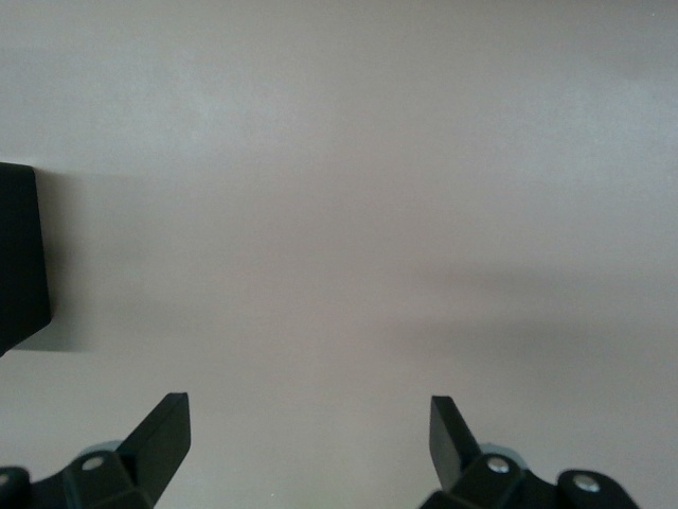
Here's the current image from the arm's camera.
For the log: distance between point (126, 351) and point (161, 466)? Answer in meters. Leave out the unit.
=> 0.517
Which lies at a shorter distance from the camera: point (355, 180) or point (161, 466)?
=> point (161, 466)
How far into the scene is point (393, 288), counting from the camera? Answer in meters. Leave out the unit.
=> 0.545
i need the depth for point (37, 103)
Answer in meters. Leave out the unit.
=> 0.510
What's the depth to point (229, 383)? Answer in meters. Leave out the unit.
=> 0.581
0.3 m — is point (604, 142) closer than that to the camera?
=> no
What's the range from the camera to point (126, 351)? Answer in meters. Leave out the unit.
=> 0.576
